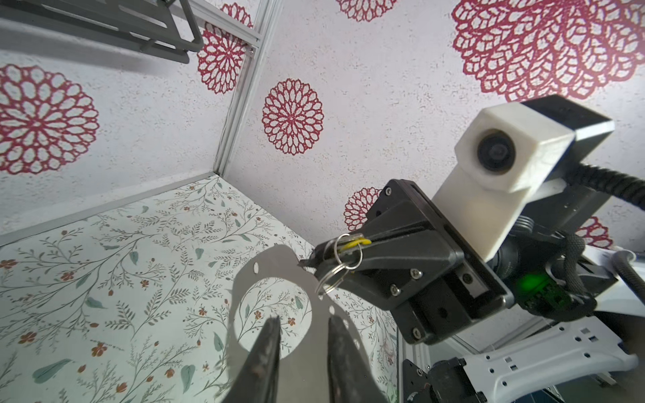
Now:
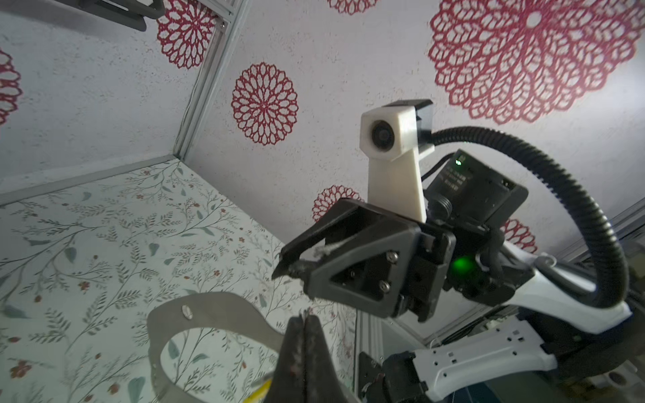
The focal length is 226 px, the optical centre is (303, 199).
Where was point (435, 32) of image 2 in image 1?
[458, 22]
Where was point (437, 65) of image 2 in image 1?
[464, 55]
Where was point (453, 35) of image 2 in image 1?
[479, 21]
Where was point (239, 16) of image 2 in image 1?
[265, 41]
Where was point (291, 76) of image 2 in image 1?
[315, 87]
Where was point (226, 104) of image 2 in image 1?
[257, 121]
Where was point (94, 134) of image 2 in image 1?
[150, 157]
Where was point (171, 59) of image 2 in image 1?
[209, 87]
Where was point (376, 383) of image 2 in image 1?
[423, 392]
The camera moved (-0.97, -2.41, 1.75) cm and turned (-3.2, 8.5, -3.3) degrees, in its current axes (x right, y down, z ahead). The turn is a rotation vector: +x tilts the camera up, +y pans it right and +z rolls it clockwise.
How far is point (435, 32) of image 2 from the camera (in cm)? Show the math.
Match in image 1: (458, 22)
Lens distortion: small, but non-square pixels can throw off triangulation
Depth ≈ 50.8 cm
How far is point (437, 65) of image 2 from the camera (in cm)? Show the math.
Match in image 1: (464, 55)
Lens distortion: small, but non-square pixels can throw off triangulation
Depth ≈ 52.7 cm
